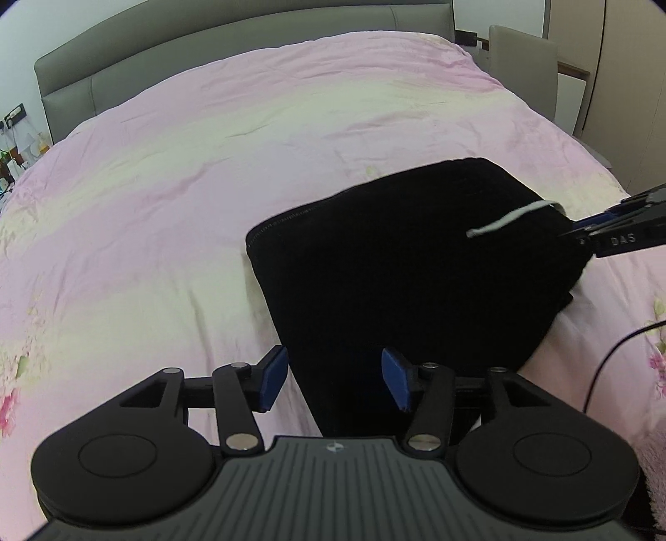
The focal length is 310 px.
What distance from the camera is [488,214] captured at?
271 millimetres

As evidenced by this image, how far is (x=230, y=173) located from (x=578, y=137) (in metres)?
1.91

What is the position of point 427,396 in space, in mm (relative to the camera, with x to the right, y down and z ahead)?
(27, 34, 81)

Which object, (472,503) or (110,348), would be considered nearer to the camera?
(472,503)

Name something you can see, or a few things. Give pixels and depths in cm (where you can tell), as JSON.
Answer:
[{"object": "thin black cable", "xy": [612, 350]}, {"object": "black pants", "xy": [416, 266], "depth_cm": 24.7}, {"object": "pink bedspread", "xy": [167, 200], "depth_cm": 45.9}, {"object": "grey chair", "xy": [525, 63], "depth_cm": 85.1}, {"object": "grey padded headboard", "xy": [208, 54], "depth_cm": 85.6}]

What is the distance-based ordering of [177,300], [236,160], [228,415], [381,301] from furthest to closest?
[236,160]
[177,300]
[381,301]
[228,415]

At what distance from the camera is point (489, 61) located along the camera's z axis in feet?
2.88

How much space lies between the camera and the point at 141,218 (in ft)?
1.43

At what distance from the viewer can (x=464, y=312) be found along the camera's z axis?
22.5 centimetres

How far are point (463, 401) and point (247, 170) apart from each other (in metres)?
0.49

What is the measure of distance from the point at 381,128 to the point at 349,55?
409 millimetres

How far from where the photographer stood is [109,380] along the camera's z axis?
0.837 feet

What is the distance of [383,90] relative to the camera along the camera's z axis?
0.64 m

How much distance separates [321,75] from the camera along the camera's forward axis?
2.261ft

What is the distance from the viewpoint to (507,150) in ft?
1.55

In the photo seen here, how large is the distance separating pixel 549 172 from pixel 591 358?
0.38m

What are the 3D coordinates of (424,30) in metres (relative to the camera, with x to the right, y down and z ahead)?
(0.381, -1.040, 0.948)

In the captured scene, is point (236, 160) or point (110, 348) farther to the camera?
point (236, 160)
